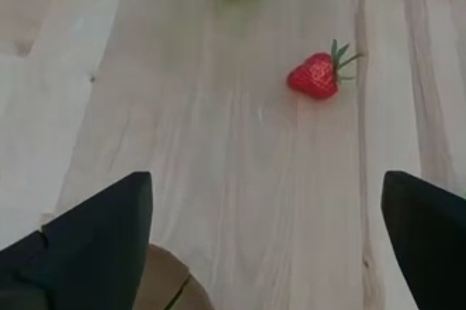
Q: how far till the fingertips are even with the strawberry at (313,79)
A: 207 mm.
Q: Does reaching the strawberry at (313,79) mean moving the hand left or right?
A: Right.
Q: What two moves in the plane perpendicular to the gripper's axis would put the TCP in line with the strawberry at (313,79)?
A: 46 mm to the right, 27 mm down.
